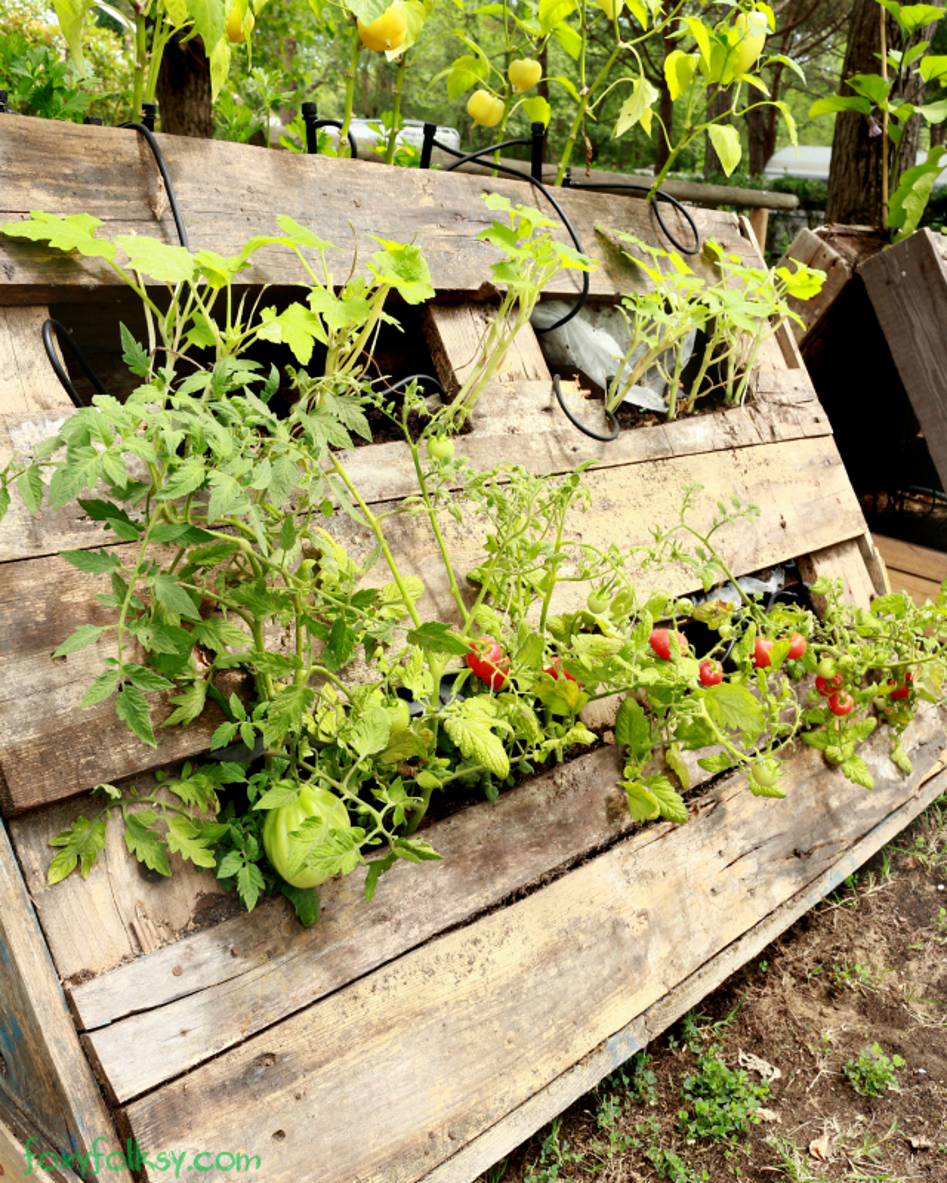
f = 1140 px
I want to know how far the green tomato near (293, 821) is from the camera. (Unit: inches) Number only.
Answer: 31.2
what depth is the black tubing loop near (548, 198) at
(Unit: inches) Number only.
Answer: 46.6
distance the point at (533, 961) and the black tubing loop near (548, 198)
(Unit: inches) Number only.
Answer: 30.0
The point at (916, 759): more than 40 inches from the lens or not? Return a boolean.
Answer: True
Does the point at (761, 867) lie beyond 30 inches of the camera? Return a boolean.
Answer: True
